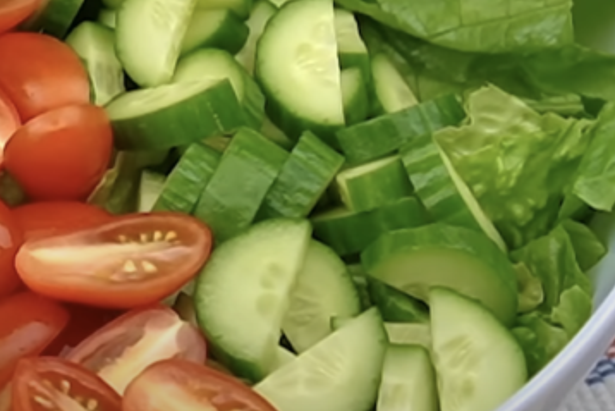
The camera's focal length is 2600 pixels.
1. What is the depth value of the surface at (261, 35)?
The camera is 51.8 centimetres from the surface at (261, 35).
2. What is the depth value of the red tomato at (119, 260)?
The camera is 47.8 centimetres from the red tomato at (119, 260).
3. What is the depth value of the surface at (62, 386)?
The camera is 45.8 centimetres from the surface at (62, 386).
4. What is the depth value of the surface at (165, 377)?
The camera is 45.8 centimetres from the surface at (165, 377).
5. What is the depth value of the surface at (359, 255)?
The camera is 49.7 centimetres from the surface at (359, 255).
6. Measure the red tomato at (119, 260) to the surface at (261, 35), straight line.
It's about 6.5 centimetres.
